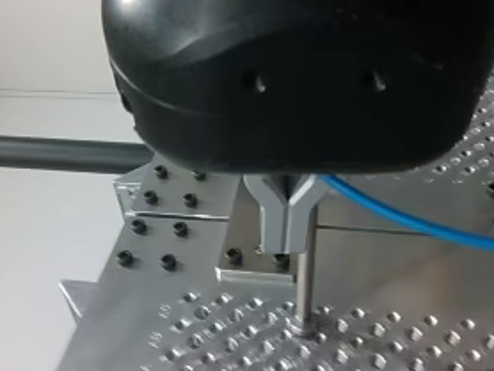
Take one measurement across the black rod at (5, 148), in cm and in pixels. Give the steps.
True span ≈ 2.7 cm
Endpoints: (4, 165), (6, 137)
Span in pixels = sqrt((6 - 4)^2 + (165 - 137)^2) = 28 px
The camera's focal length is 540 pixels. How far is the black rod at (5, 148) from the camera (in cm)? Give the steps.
Depth = focal length * true span / span in pixels = 540 * 2.7 / 28 = 52.1 cm
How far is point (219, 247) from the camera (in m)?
0.361
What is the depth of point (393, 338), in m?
0.303
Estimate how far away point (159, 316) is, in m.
0.323
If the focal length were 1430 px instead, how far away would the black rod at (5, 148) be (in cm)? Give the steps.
Depth = focal length * true span / span in pixels = 1430 * 2.7 / 28 = 137.9 cm
